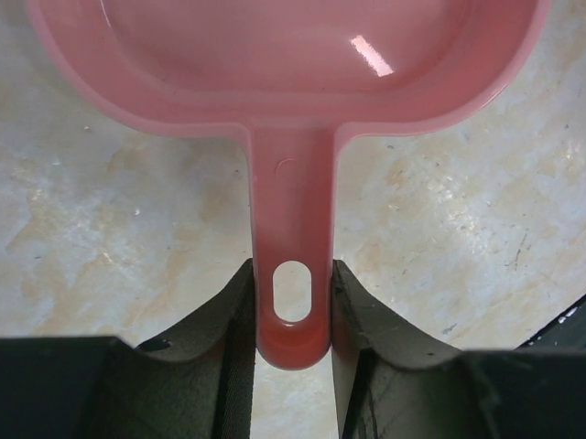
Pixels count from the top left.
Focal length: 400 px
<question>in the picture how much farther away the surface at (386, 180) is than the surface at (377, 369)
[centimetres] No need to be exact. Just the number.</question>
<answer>13</answer>
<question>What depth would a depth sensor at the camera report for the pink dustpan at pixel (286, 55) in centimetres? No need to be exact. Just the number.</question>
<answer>14</answer>
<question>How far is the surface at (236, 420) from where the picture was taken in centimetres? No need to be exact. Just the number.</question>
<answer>9</answer>
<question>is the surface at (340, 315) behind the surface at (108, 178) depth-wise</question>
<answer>No.</answer>
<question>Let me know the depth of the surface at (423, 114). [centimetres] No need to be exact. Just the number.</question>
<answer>12</answer>
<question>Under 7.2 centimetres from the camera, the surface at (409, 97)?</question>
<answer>No.</answer>
